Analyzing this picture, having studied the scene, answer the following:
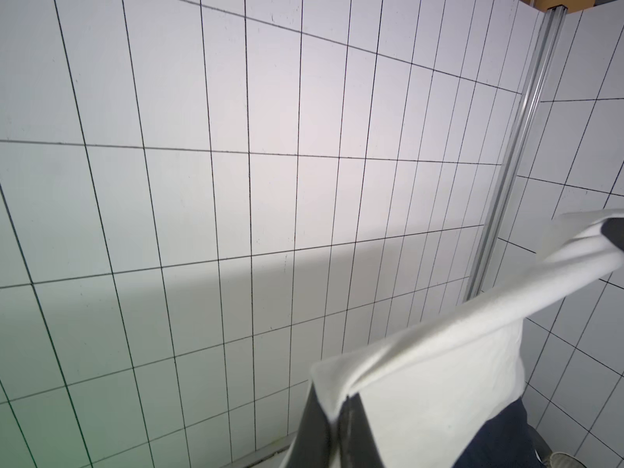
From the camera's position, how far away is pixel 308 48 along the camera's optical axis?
405 mm

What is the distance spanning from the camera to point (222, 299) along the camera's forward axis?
47.8 centimetres

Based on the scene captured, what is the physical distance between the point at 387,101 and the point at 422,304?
50.5cm

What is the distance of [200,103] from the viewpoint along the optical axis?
0.374 metres

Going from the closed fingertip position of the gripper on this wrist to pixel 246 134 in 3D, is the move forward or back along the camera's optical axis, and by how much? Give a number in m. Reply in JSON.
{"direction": "forward", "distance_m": 0.316}

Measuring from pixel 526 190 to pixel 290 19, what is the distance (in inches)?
25.62

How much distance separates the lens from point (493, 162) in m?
0.642

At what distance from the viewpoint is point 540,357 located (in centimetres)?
62.5

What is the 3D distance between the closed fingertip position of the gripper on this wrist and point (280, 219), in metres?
0.392

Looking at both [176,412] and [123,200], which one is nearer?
[123,200]

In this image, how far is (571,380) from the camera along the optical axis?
1.871ft

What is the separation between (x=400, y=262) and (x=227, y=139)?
0.454 m

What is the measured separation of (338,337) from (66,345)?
48.2 cm

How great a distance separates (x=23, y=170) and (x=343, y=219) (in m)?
0.448

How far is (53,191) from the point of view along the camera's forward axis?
1.128 feet

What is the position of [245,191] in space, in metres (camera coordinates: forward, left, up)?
(0.435, 0.106, 0.064)

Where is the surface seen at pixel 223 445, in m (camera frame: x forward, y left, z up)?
(0.585, 0.192, -0.432)

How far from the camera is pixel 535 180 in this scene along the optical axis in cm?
61.4

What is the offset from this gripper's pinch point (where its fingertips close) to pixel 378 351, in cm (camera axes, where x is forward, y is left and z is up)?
(1.1, -2.2, 0.7)

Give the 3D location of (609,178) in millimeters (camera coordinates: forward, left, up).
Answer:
(496, -608, 106)

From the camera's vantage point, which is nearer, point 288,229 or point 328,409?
point 328,409

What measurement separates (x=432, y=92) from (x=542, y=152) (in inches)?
13.14

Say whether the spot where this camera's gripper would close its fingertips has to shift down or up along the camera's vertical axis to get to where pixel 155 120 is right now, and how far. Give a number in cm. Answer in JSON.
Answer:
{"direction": "up", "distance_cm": 19.1}

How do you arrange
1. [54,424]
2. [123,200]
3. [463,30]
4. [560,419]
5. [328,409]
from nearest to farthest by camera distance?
[328,409]
[123,200]
[54,424]
[463,30]
[560,419]

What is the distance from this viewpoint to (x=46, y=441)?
43.3 cm

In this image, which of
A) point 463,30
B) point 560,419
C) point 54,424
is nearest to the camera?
point 54,424
